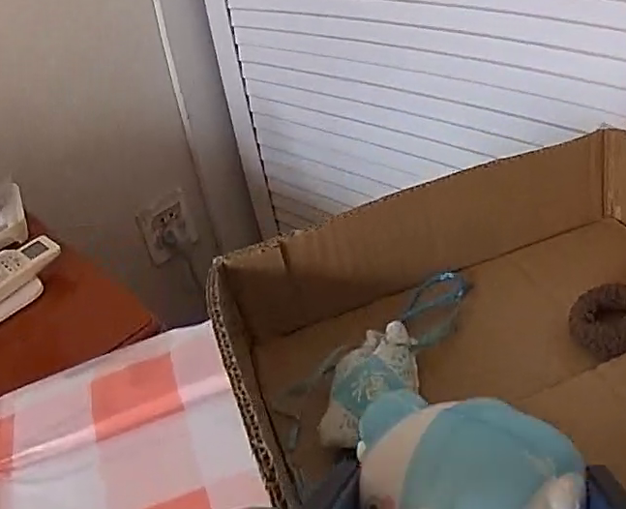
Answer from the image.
Is distance camera to the checked table near (96, 425) smaller than 60 cm? Return a boolean. -> true
What's the distance from my viewpoint to pixel (351, 353)? Answer in cm. Round it. -> 35
I want the one farther from the camera, pixel (51, 477) or pixel (616, 431). -> pixel (51, 477)
Can you tell how far pixel (438, 126) is from the camera? Answer in cm. Round it. -> 73
closer one? pixel (251, 279) / pixel (622, 32) -> pixel (251, 279)
depth of pixel (333, 372)
Answer in cm. Round it. -> 34
